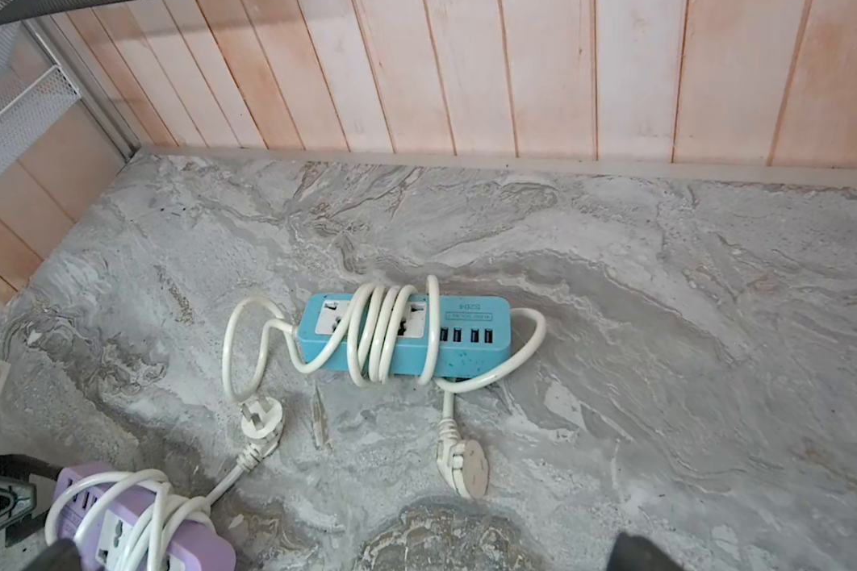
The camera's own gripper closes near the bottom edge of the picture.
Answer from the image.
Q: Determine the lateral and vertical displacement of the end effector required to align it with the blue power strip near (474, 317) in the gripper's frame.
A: 3.4 inches to the right, then 5.0 inches down
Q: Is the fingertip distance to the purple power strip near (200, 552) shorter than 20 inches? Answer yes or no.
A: yes
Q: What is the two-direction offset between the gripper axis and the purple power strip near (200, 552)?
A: 4.0 inches to the left, then 8.9 inches down
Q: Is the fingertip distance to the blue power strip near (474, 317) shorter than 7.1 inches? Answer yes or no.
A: no
